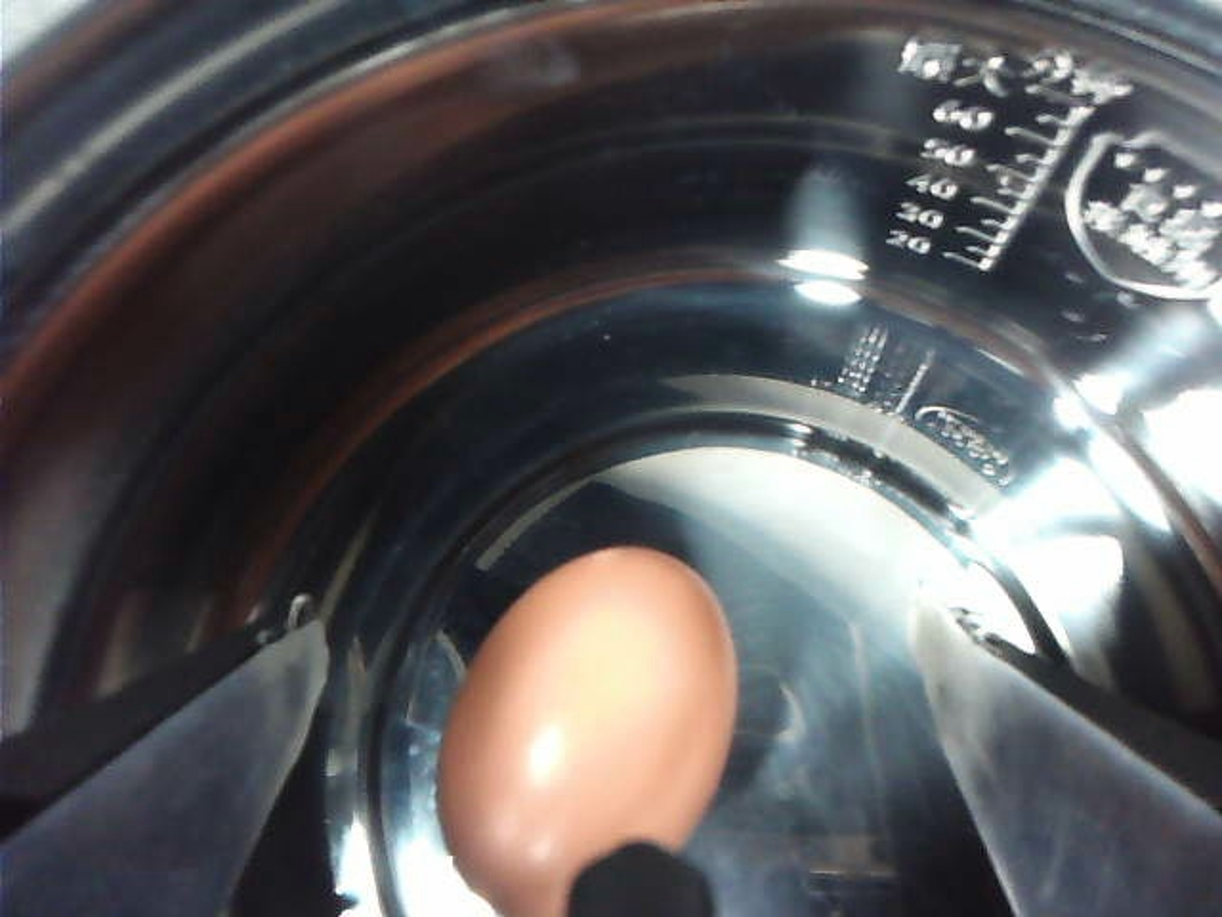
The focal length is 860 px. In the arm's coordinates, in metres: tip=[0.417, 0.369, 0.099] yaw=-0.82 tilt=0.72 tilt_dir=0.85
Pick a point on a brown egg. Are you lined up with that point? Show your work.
Brown egg: at (589, 726)
Going straight down, the gripper lands at: (625, 622)
Offset right in the image ≈ -0.004 m
Offset up in the image ≈ -0.016 m
Image right, in the arm's axes = (cos(yaw), sin(yaw)) = (cos(-0.82), sin(-0.82)) = (0.682, -0.731)
Image up, in the arm's axes = (-sin(yaw), cos(yaw)) = (0.731, 0.682)
Move = offset right * image right + offset up * image up = -0.004 * (0.682, -0.731) + (-0.016) * (0.731, 0.682) = (-0.014, -0.008) m
Goal = tip + move = (0.417, 0.369) + (-0.014, -0.008) = (0.403, 0.361) m
Distance to move = sqrt((-0.014)^2 + (-0.008)^2) = 0.016 m
Lined up (within 0.02 m)? 0.016 < 0.02, so yes
